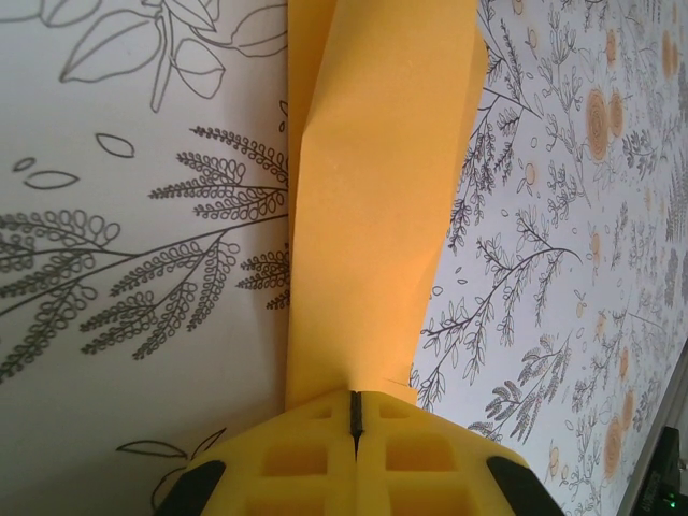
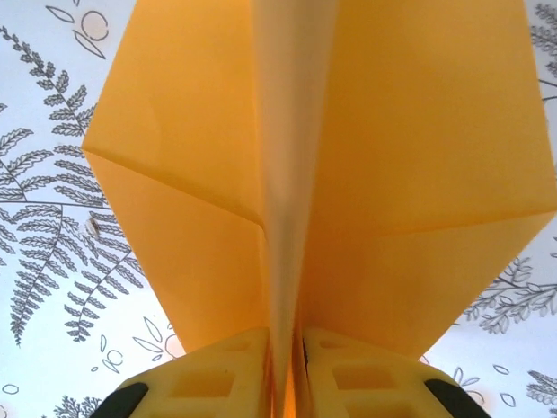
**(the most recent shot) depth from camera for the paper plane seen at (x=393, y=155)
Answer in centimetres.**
About 8.4 cm.

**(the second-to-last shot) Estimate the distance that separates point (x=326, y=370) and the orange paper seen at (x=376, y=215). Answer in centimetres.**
I get 3.5 cm.

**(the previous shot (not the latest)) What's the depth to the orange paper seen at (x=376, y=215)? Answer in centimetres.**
That's 8.7 cm.

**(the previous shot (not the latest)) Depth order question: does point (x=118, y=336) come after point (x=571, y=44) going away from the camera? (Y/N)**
N

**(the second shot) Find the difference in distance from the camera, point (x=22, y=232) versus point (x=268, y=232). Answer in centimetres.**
I'd say 2.3 cm.

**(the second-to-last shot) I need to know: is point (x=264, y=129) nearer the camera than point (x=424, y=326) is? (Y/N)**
Y

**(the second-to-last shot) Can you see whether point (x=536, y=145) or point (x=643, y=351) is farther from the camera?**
The farther one is point (x=643, y=351).

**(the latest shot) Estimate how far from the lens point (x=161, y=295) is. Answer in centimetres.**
9.4 cm or so.

